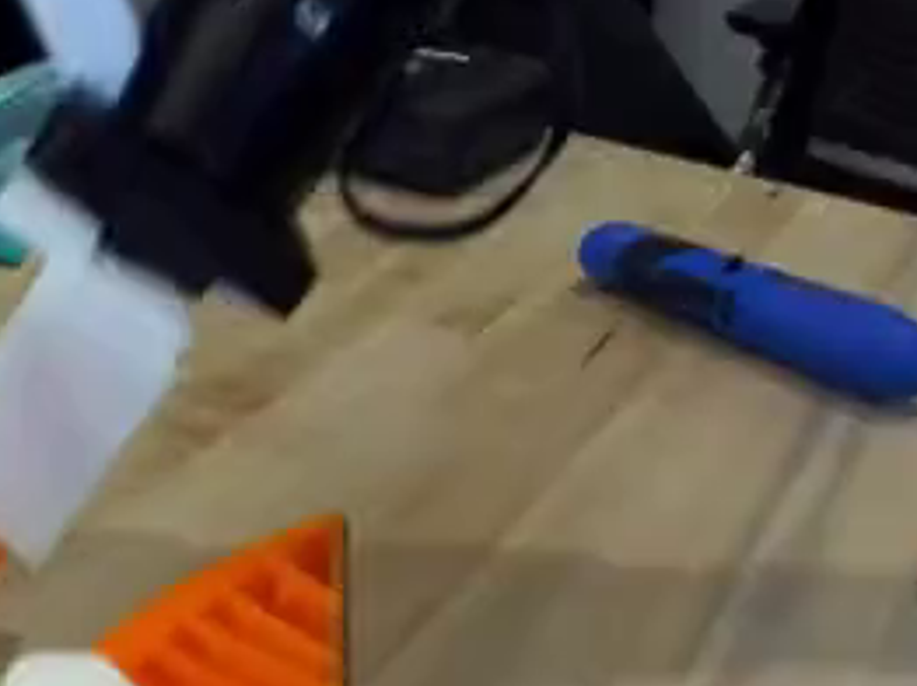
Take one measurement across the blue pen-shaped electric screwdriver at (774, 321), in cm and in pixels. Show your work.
True span ≈ 4.2 cm
Opposite edges: (761, 355), (792, 277)
Apparent span = √((792 - 761)² + (355 - 277)²) = 84 px
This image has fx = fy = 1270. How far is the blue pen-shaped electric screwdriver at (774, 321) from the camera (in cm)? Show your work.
Depth = focal length × true span / apparent span = 1270 × 4.2 / 84 = 63.5 cm
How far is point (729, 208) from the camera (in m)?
0.871
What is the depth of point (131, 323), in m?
0.280
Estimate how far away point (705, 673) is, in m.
0.457
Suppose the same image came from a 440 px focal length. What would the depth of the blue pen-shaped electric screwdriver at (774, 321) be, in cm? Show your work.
Depth = focal length × true span / apparent span = 440 × 4.2 / 84 = 22.0 cm
